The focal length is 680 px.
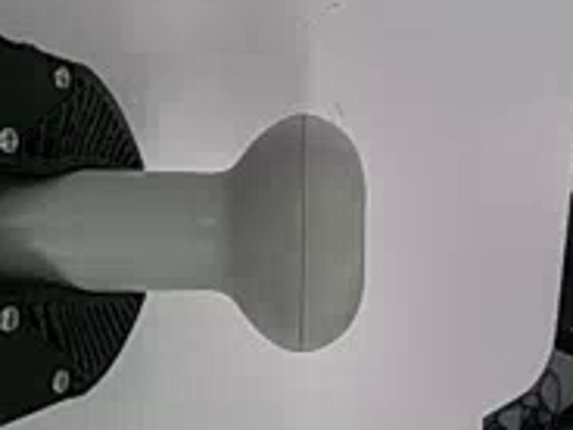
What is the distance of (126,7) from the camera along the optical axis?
0.252 metres

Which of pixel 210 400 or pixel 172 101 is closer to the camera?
pixel 172 101

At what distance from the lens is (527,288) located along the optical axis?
453 millimetres

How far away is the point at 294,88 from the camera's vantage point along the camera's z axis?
30.3 cm

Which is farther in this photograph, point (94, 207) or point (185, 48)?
point (185, 48)

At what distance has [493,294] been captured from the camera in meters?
0.430

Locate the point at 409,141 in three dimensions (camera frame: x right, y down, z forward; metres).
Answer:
(0.065, -0.039, 0.353)

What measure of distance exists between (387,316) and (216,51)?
177 millimetres

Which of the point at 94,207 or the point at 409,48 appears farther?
the point at 409,48

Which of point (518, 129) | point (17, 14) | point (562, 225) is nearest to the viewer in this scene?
point (17, 14)

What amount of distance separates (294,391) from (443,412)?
133 millimetres

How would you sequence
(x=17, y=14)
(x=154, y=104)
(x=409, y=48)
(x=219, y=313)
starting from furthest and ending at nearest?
(x=409, y=48)
(x=219, y=313)
(x=154, y=104)
(x=17, y=14)

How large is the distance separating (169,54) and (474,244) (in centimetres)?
22.7

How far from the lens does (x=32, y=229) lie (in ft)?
0.623

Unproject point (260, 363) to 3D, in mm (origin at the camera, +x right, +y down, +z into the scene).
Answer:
(-12, 71, 326)

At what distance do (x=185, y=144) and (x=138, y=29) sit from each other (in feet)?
0.155

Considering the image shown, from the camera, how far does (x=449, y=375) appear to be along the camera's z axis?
420 millimetres

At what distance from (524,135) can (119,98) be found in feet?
0.856

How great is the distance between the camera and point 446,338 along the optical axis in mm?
410

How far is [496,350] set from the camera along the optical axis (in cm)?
44.7

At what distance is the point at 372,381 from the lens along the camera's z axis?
0.377m

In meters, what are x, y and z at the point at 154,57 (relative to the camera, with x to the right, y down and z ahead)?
(-0.049, -0.059, 0.262)

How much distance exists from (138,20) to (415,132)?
0.521 ft
